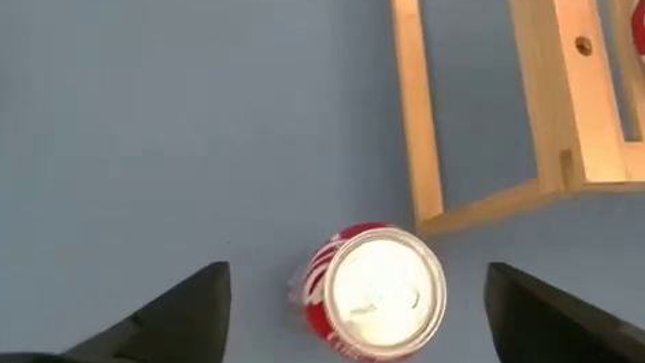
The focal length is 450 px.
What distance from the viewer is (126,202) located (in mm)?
263

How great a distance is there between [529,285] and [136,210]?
0.23m

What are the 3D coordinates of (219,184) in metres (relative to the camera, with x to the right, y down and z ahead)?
(-0.065, 0.002, 0.282)

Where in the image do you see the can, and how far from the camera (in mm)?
[375,292], 156 mm

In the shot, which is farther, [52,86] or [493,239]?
[493,239]

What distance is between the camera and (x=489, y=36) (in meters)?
0.38

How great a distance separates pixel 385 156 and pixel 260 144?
0.09 m

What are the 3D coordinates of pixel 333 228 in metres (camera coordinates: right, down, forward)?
(0.007, 0.031, 0.291)

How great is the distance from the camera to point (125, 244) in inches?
10.02

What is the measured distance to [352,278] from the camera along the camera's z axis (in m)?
0.16

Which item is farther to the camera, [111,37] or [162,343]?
[111,37]

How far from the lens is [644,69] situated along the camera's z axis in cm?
17.1

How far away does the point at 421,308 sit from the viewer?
15.3 cm

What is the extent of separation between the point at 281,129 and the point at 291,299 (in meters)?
0.12

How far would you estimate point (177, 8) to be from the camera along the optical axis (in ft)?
1.07

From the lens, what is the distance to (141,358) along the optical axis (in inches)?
2.34

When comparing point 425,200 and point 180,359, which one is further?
point 425,200

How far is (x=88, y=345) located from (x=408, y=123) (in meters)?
0.29
